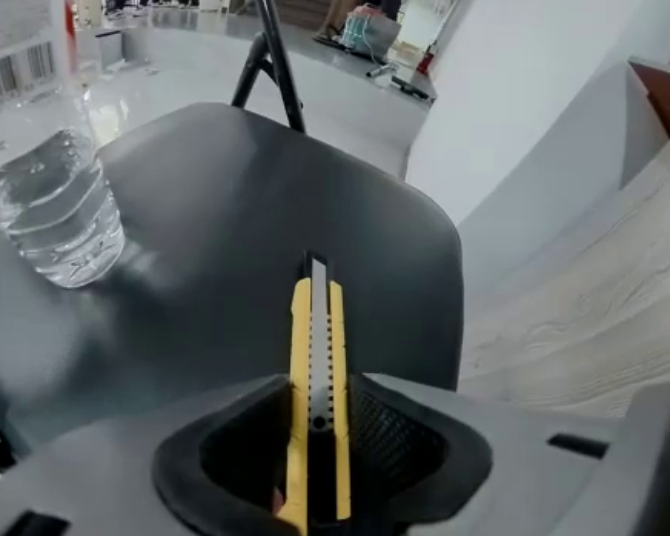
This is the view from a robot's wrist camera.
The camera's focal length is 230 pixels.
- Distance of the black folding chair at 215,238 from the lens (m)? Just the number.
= 0.146
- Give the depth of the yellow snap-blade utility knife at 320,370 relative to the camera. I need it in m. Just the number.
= 0.122
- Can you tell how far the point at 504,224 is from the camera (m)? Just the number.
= 0.346
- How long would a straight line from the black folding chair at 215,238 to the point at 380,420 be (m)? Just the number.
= 0.145
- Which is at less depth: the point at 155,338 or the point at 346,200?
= point at 155,338
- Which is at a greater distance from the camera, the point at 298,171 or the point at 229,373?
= point at 298,171
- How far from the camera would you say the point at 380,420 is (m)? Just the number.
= 0.091
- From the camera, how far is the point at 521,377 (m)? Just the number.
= 0.264
